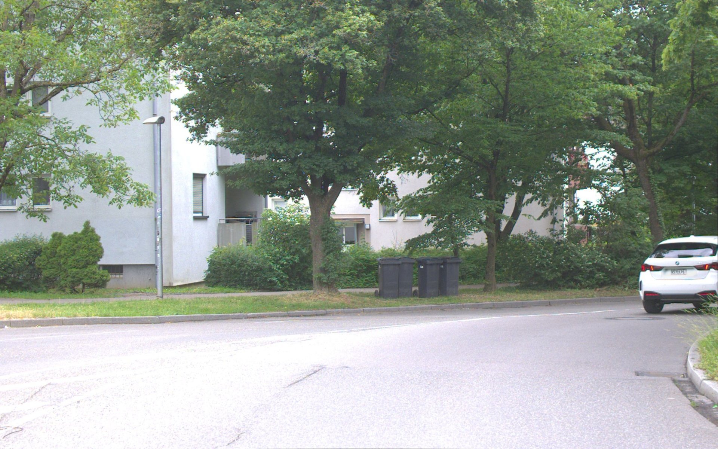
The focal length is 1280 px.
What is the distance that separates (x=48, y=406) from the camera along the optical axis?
989 centimetres

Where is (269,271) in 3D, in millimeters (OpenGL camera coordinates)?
(-2503, -1473, -36778)

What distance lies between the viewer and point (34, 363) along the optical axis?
43.2 ft

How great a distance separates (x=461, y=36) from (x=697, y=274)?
8555 mm

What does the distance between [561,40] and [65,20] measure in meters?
13.5

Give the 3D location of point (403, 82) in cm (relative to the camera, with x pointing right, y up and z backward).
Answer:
(101, 295, -2760)

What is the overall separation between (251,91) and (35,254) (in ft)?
29.9

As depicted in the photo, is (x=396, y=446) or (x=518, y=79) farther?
(x=518, y=79)

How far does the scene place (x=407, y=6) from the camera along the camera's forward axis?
2392 centimetres

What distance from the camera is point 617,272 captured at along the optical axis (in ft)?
110

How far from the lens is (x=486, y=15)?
94.7 ft

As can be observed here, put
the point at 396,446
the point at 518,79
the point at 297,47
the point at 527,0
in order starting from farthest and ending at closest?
the point at 518,79 > the point at 527,0 > the point at 297,47 > the point at 396,446

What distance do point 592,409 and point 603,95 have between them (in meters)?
21.4

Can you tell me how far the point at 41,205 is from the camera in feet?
127

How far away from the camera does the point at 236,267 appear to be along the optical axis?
37.1 m

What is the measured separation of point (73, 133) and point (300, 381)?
73.6 feet

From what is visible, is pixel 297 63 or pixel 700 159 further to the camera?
pixel 700 159

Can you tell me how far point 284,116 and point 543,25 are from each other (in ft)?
18.1

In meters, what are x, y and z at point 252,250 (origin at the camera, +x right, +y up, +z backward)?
(-3.01, -0.89, -37.05)

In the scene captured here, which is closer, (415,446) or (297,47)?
(415,446)

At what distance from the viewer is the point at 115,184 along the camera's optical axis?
108 ft

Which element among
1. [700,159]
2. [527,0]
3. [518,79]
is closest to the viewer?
[527,0]

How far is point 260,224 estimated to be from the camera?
42759mm
